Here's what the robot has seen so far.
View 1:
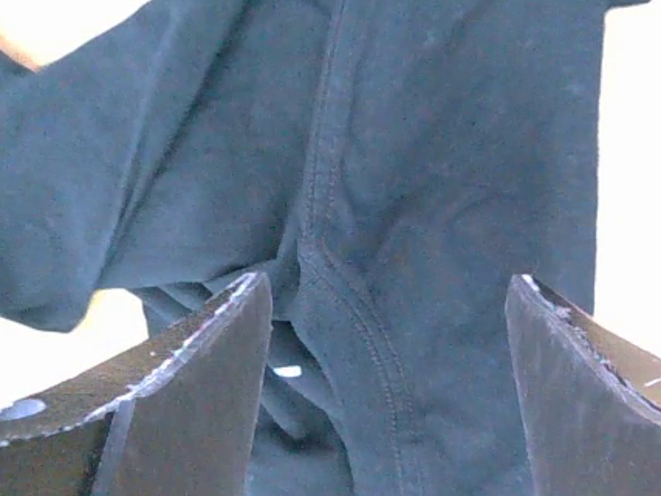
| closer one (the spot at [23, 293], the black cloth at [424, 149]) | the black cloth at [424, 149] |
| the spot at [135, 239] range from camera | 24.6cm |
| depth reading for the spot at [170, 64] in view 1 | 23.2cm |
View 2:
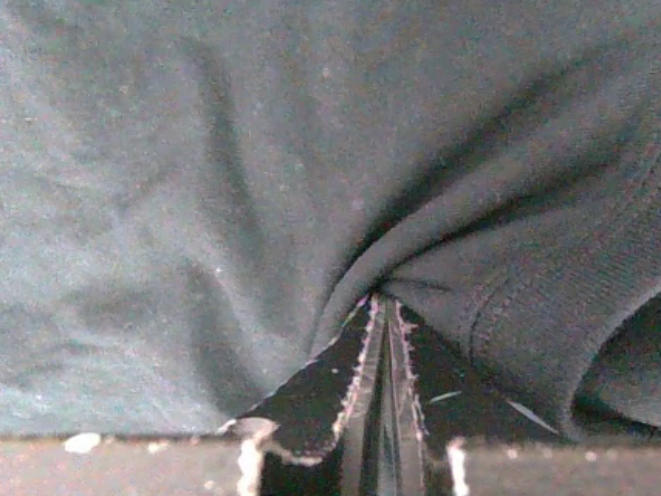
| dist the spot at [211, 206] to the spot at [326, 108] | 4.9cm |
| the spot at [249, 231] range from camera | 17.7cm |
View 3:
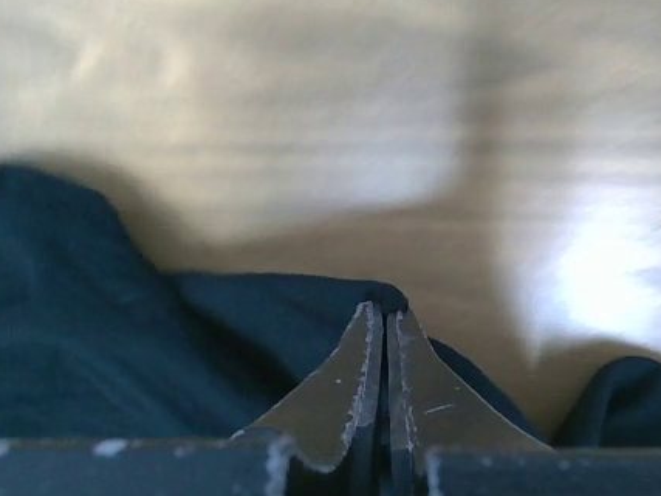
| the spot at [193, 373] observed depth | 26.3cm |
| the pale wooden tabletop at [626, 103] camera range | 20.4cm |
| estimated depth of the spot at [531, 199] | 21.6cm |
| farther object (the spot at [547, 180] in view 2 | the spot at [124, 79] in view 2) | the spot at [124, 79] in view 2 |
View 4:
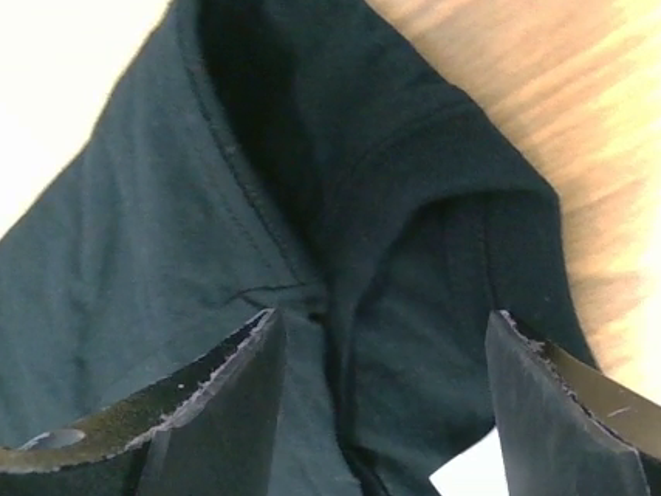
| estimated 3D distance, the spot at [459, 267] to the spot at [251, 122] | 7.4cm |
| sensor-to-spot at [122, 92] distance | 19.4cm |
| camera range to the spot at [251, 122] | 17.7cm |
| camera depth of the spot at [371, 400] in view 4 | 17.9cm |
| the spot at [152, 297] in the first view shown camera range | 25.9cm |
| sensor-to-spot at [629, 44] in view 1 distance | 21.3cm |
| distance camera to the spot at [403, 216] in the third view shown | 22.9cm |
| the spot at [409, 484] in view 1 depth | 22.3cm |
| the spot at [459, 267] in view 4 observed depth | 15.9cm |
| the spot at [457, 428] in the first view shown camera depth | 21.8cm |
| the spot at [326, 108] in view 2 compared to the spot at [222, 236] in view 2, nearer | the spot at [326, 108] in view 2 |
